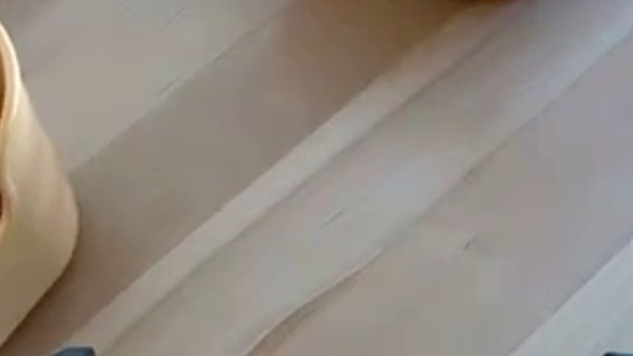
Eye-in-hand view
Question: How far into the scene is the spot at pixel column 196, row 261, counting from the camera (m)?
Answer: The depth is 0.234m.

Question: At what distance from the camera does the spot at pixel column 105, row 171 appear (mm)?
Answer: Roughly 252mm.

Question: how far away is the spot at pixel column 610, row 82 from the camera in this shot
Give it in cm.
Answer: I'd say 25.1cm.

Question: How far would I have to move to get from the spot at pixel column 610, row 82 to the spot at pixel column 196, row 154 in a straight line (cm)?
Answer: Close to 13.5cm.

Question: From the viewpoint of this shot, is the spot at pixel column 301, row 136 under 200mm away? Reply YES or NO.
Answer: NO.

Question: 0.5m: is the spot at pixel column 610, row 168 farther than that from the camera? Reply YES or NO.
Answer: NO.

